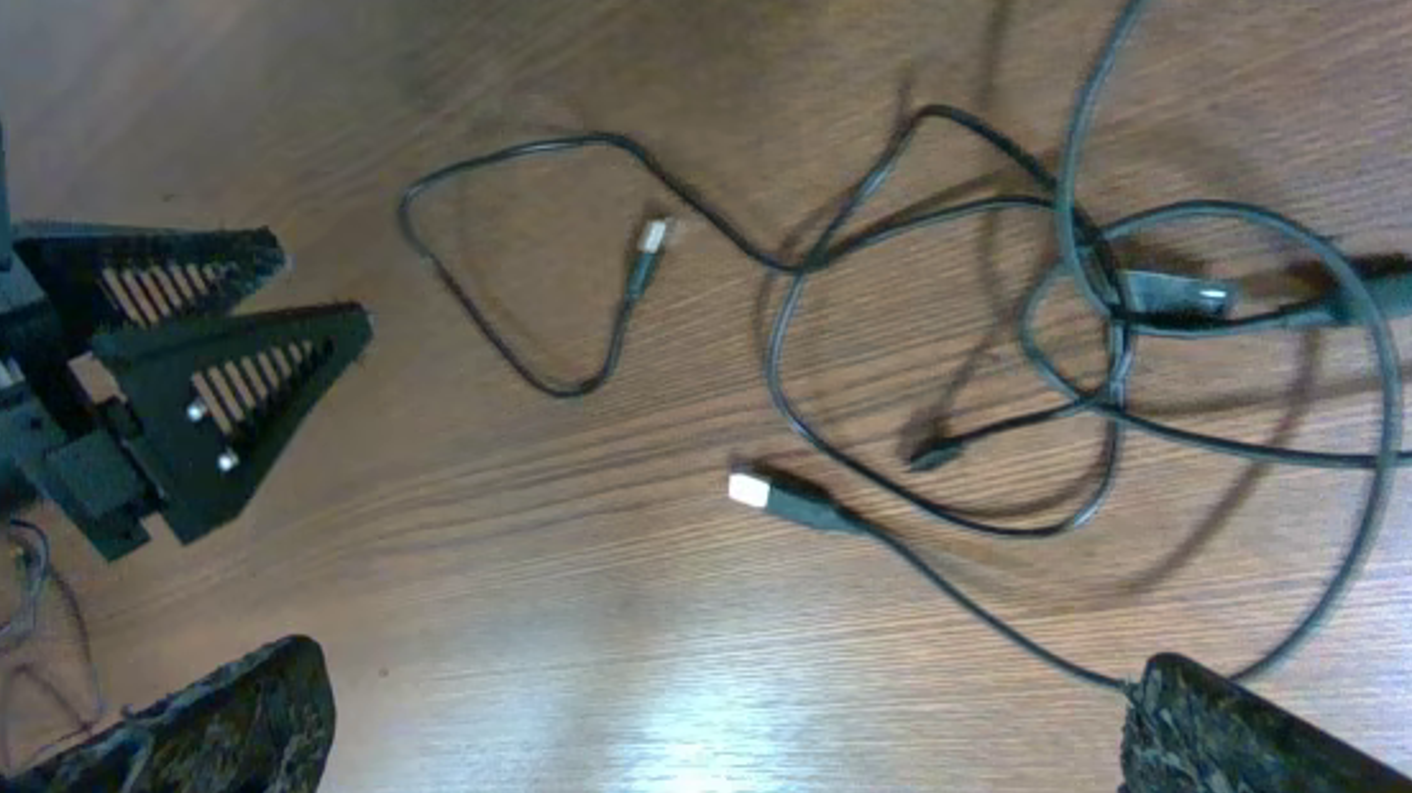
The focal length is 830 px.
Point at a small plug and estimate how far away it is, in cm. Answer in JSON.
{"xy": [778, 492], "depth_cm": 30.8}
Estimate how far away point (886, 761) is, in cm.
32.0
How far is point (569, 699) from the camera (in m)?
0.393
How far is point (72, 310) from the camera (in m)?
0.252
